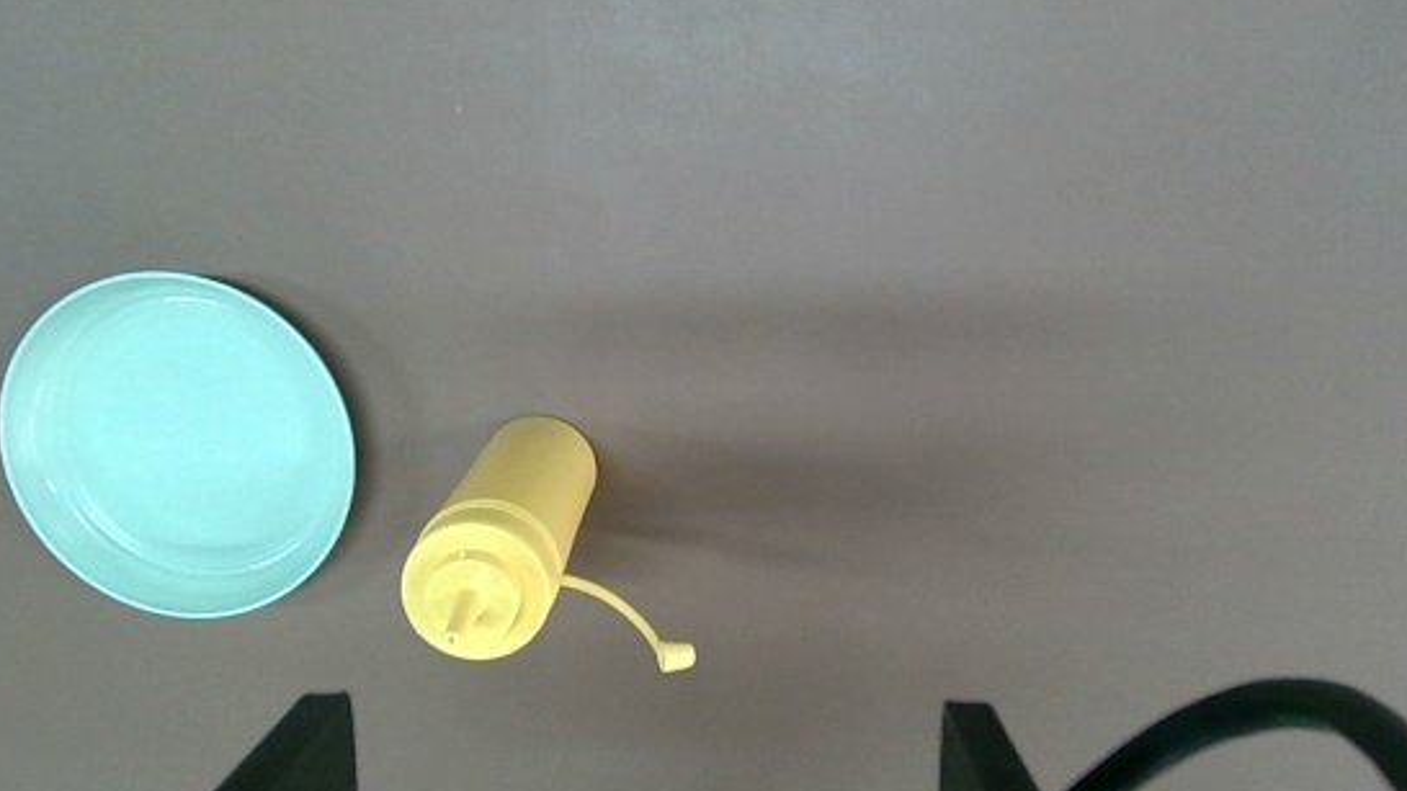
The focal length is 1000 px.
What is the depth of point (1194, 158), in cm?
51.9
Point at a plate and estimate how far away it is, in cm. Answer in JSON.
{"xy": [176, 421], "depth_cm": 56.3}
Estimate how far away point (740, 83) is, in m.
0.518
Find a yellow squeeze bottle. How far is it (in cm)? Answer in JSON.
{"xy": [485, 573], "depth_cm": 40.0}
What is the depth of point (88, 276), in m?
0.553
